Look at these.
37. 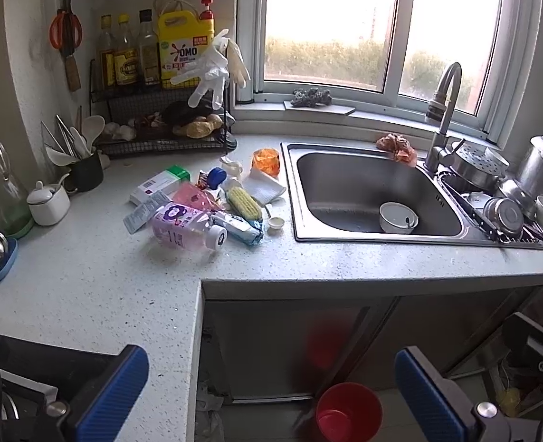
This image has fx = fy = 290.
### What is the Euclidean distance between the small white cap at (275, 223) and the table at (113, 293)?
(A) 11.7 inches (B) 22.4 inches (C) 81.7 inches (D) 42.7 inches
(A)

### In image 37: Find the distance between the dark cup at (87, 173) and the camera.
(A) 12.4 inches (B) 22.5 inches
(B)

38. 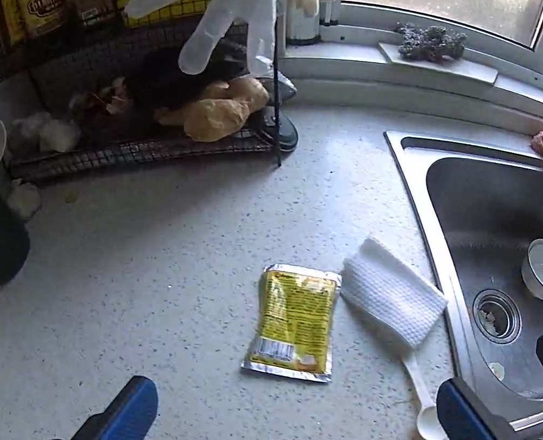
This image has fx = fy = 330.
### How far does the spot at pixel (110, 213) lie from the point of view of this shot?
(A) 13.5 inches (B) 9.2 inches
(A)

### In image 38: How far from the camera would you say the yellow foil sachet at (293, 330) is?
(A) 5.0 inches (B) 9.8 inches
(B)

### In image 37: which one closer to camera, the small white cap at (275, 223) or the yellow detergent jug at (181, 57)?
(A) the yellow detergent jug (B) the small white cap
(B)

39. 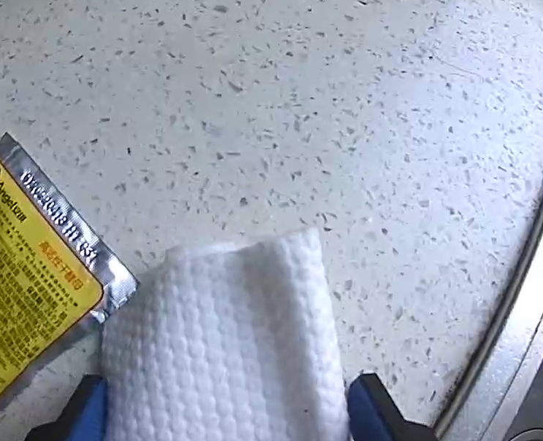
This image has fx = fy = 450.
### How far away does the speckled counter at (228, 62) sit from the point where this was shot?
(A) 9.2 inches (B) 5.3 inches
(B)

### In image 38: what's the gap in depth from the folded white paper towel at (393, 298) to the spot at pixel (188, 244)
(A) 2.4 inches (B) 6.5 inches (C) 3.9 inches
(A)

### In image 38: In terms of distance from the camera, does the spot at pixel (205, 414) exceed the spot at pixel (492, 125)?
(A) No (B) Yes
(A)

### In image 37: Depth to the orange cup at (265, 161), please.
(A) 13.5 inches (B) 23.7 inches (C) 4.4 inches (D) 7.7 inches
(B)

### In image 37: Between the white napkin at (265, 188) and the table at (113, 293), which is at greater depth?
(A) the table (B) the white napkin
(B)

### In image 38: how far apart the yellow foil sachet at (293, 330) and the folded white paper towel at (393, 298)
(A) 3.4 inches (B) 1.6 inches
(A)

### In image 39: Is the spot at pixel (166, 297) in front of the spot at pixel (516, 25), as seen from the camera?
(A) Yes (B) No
(A)

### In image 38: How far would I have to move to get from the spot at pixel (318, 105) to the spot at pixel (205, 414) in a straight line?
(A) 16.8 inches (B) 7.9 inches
(A)

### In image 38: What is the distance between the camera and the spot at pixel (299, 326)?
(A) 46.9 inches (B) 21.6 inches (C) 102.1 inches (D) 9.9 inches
(D)

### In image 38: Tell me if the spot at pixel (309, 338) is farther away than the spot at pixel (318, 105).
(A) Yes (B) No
(B)

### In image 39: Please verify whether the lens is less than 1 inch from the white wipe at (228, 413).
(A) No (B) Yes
(A)

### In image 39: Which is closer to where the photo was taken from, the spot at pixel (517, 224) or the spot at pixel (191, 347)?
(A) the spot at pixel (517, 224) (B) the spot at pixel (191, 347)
(B)

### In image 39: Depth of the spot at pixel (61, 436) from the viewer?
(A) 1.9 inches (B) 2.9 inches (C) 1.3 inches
(B)

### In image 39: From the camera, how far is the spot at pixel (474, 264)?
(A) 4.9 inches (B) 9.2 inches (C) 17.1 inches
(A)

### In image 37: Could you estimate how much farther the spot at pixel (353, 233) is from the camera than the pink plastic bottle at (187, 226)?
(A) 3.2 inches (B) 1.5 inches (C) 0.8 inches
(A)

